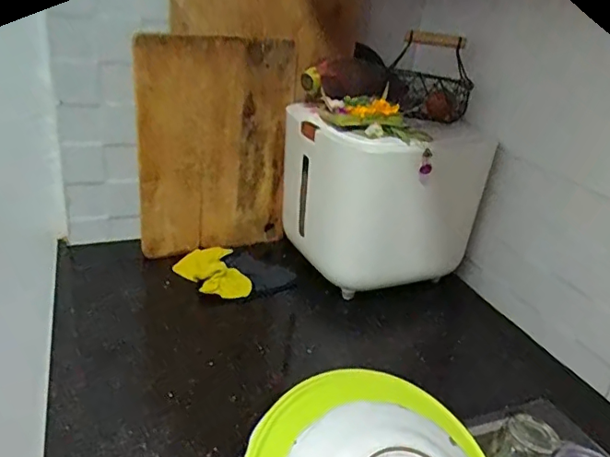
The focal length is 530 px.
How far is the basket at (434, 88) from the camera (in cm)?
80.9
